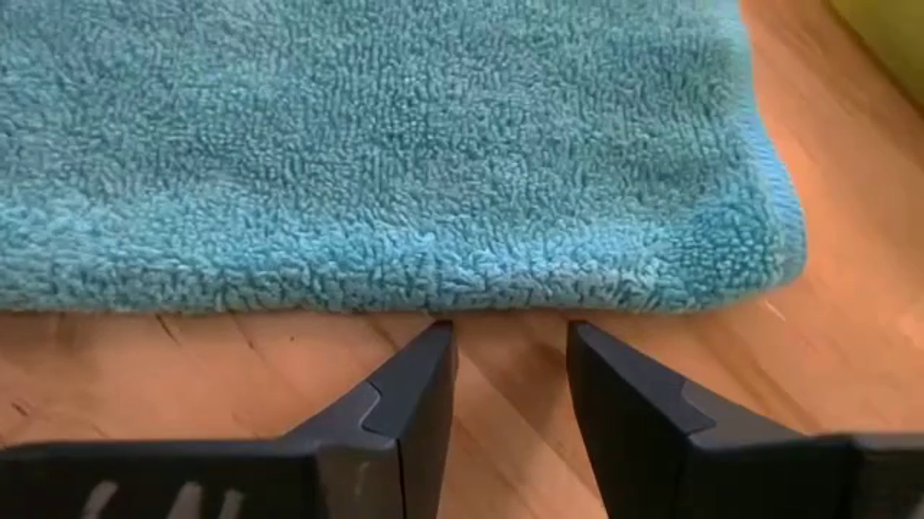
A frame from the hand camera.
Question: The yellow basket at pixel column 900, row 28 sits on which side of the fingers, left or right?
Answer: Right

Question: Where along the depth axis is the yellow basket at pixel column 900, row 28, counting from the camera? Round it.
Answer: 0.13 m

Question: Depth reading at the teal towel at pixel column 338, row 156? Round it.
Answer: 0.12 m

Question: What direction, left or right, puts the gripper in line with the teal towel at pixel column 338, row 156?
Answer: Left

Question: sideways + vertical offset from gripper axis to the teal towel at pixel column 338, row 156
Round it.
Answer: Left by 0.04 m, up by 0.04 m

